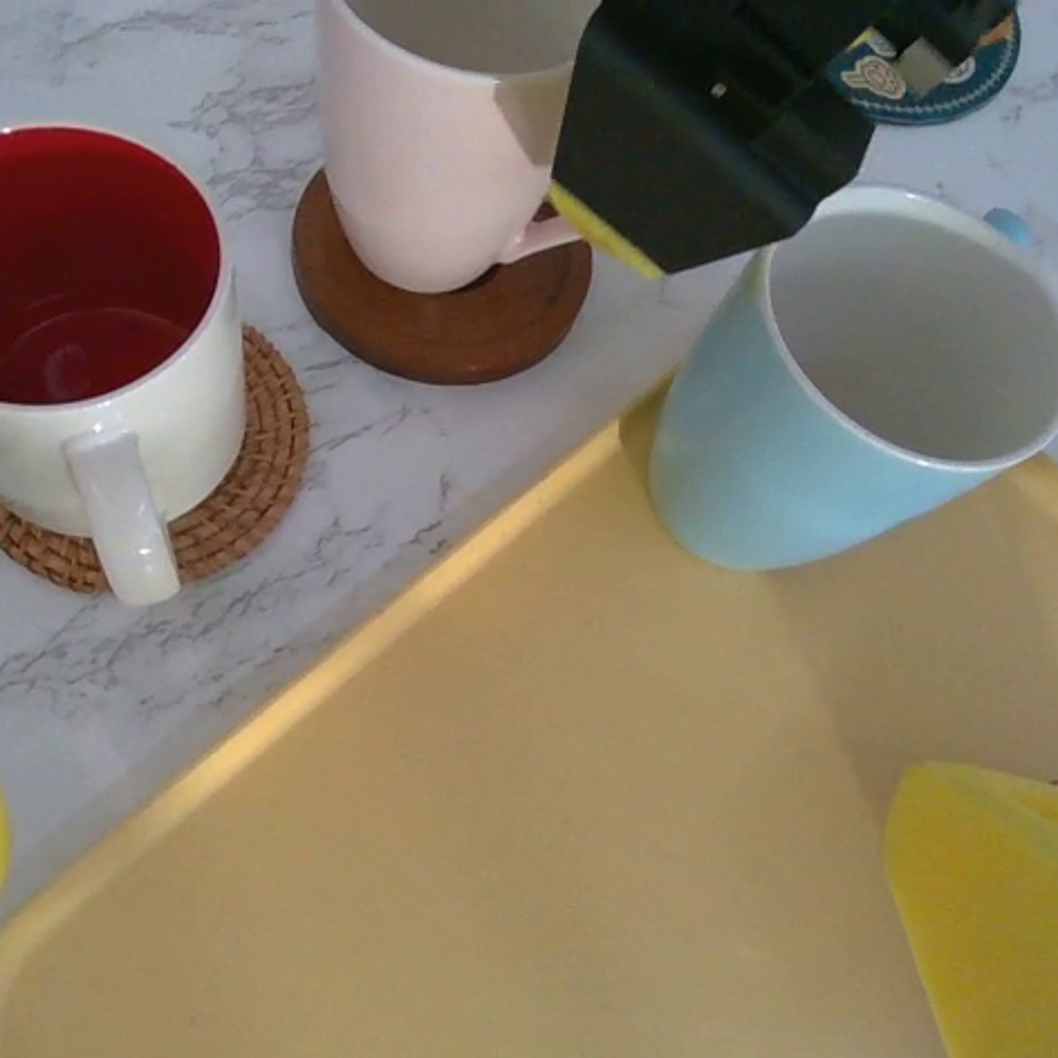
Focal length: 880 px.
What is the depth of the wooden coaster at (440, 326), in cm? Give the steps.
Physical span ≈ 10.1 cm
Opposite edges: (292, 255), (568, 332)
Apparent span = √((568 - 292)² + (332 - 255)²) = 287 px
Distance = focal length × physical span / apparent span = 880 × 10.1 / 287 = 31.0 cm
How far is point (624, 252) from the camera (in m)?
0.21
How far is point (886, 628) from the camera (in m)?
0.29
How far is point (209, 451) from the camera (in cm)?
24.3
